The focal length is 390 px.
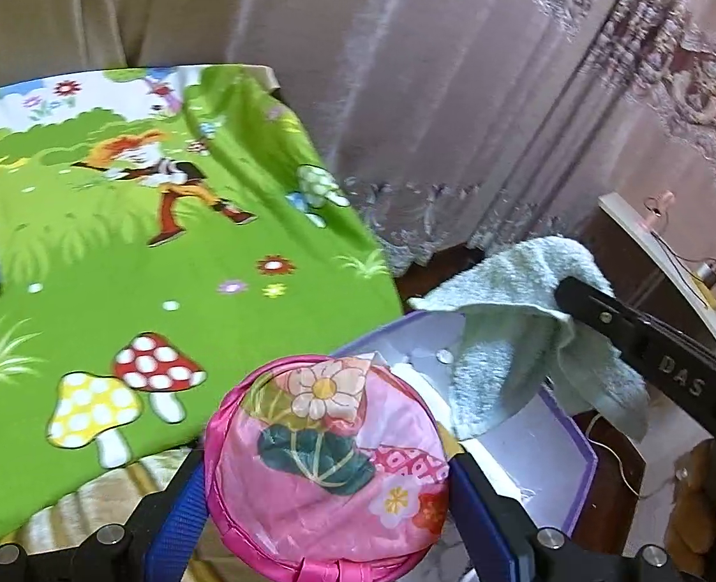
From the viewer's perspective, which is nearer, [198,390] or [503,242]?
[198,390]

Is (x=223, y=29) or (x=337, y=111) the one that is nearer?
(x=223, y=29)

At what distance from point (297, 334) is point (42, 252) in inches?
9.46

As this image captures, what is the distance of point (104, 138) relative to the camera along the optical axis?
430 mm

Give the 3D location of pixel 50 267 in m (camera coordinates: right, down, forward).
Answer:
(-0.253, -0.031, 0.254)

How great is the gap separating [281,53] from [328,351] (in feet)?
1.836

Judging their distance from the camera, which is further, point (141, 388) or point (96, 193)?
point (96, 193)

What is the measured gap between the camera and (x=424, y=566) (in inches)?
9.99

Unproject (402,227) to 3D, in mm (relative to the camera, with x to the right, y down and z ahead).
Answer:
(134, -191, 1163)

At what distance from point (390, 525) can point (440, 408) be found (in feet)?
1.206

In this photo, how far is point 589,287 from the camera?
0.175m

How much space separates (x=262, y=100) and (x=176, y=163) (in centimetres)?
12.9

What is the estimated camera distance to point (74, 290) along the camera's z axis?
9.80 inches

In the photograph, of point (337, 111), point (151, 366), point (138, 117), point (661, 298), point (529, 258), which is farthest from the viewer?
point (661, 298)

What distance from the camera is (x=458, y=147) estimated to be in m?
0.994

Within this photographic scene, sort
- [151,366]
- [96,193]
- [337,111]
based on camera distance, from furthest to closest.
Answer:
[337,111] → [96,193] → [151,366]

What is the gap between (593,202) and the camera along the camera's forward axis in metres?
1.468

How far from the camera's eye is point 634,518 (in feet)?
3.305

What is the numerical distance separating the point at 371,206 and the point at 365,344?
70.3 centimetres

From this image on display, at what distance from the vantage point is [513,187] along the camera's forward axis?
5.101 ft

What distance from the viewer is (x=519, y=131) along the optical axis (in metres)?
1.312

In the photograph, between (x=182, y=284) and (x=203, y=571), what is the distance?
22.5 centimetres

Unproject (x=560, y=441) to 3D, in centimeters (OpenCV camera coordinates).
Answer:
(22.0, 15.0, 35.8)
